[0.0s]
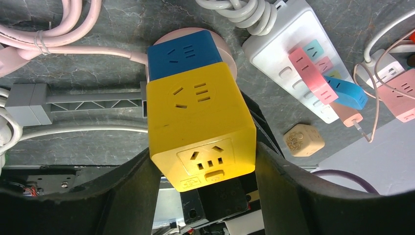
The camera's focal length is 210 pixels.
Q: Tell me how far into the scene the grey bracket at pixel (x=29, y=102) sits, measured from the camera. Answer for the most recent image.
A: Approximately 206 mm
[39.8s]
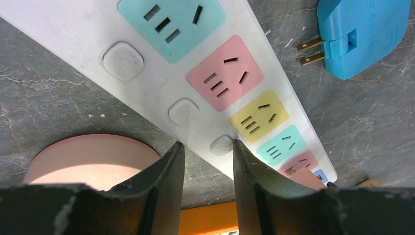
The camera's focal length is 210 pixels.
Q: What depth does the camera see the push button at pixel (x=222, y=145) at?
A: Approximately 145 mm
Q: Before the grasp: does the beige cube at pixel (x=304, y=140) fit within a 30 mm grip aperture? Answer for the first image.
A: No
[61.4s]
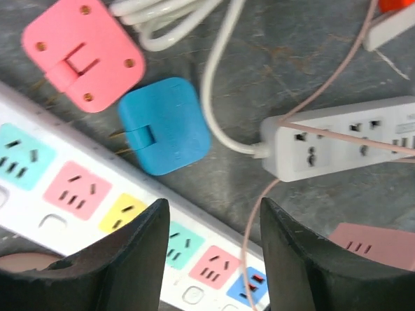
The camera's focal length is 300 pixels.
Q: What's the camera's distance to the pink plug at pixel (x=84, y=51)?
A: Approximately 194 mm
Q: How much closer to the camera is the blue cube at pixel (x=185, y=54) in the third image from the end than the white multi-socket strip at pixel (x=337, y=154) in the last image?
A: 84 mm
